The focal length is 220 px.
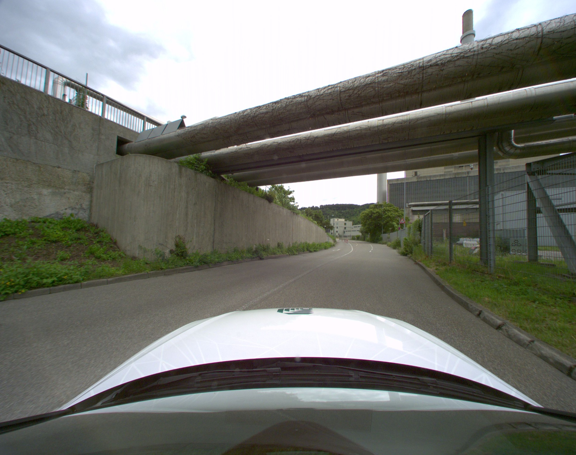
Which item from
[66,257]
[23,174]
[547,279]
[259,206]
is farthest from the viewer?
[259,206]

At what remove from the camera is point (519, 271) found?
537 centimetres

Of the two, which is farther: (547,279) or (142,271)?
(142,271)

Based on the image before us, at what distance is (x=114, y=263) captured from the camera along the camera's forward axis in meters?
7.25

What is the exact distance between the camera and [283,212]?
18.4 meters

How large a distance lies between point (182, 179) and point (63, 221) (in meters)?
4.49

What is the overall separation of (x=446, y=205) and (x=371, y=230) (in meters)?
68.5

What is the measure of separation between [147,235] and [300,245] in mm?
12687

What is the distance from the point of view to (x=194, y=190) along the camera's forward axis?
394 inches

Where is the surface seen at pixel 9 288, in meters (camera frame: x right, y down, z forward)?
(-6.00, 1.31, 4.58)

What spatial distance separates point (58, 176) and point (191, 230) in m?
5.52

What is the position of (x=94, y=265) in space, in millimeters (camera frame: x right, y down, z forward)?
(-5521, 1078, 6034)

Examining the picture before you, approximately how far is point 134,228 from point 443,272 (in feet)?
35.9

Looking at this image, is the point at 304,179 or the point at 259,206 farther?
the point at 259,206

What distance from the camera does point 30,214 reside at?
8191mm

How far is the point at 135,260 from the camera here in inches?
278

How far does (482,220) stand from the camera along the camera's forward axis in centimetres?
640

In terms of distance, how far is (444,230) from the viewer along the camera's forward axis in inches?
359

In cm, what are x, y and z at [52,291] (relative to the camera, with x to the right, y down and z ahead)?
(-557, 149, 502)

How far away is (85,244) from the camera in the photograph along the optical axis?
7624mm

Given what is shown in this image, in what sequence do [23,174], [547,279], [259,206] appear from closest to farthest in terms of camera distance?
[547,279]
[23,174]
[259,206]

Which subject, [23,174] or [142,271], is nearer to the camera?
[142,271]

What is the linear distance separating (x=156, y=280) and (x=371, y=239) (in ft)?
244
